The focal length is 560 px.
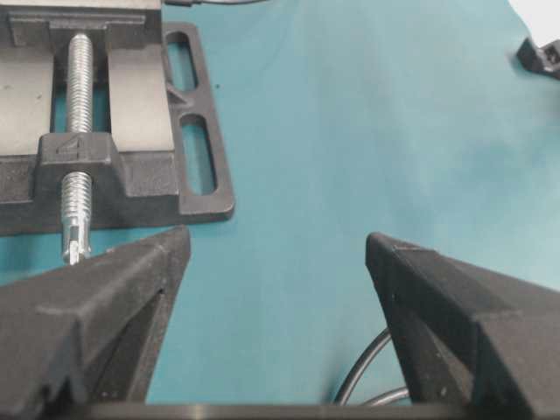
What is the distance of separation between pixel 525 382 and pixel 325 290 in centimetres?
22.4

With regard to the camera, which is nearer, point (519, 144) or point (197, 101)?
point (197, 101)

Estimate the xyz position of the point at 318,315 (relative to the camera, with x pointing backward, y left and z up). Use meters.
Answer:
(-0.300, -0.026, -0.059)

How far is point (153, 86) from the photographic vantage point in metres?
0.347

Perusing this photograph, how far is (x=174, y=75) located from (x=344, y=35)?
0.519 ft

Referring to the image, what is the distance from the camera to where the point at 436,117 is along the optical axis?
0.423 metres

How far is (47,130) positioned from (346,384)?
0.686 feet

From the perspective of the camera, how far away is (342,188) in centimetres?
36.1

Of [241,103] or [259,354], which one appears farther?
[241,103]

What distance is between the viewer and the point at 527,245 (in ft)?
1.169

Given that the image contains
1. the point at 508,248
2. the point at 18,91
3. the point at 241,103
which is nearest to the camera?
the point at 18,91

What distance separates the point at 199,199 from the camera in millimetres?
323

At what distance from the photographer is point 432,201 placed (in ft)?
1.203

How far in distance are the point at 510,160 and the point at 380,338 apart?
20.4 centimetres

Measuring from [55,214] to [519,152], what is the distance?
0.325m

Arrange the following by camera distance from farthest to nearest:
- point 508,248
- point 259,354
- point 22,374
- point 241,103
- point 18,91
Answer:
point 241,103 > point 508,248 > point 18,91 > point 259,354 > point 22,374

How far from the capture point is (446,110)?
0.431 m

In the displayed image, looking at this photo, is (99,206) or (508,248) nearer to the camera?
(99,206)

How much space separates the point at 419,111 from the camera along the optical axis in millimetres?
425

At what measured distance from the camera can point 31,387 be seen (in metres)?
0.086

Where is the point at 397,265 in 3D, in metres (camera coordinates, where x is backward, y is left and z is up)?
(-0.138, -0.032, -0.015)

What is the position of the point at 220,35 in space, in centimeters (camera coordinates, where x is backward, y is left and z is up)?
(-44.5, 4.0, 13.7)

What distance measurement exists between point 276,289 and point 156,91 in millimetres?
144
